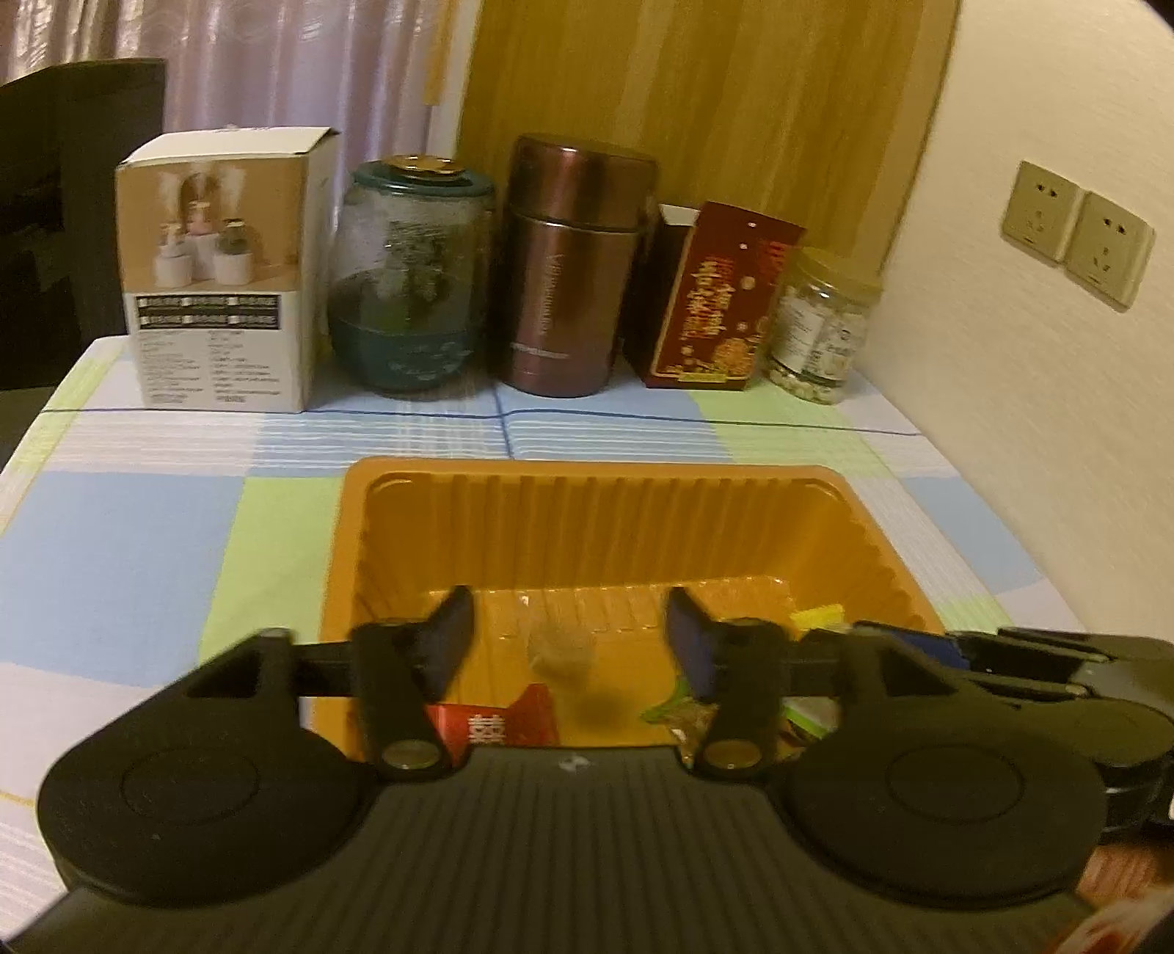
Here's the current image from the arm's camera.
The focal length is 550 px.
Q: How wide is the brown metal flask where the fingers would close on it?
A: 10.1cm
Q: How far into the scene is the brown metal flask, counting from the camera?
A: 37.7cm
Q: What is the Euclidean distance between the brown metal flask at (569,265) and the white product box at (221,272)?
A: 24.0cm
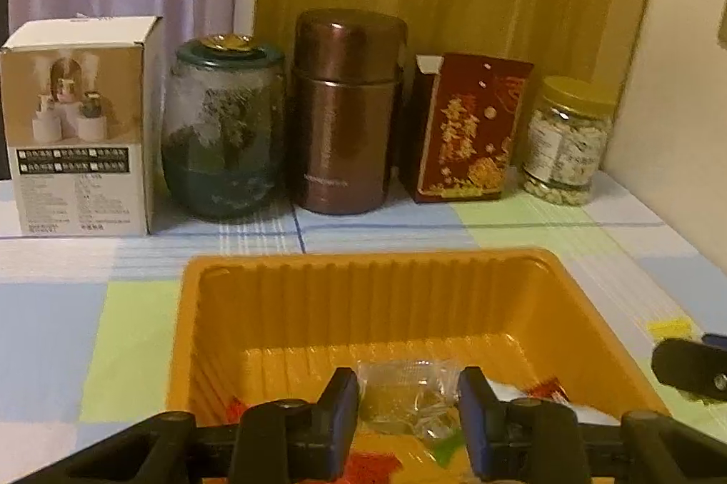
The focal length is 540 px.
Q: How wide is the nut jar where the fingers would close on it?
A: 9.5cm
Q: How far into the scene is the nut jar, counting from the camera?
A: 59.4cm
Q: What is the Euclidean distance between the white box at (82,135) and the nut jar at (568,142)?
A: 50.6cm
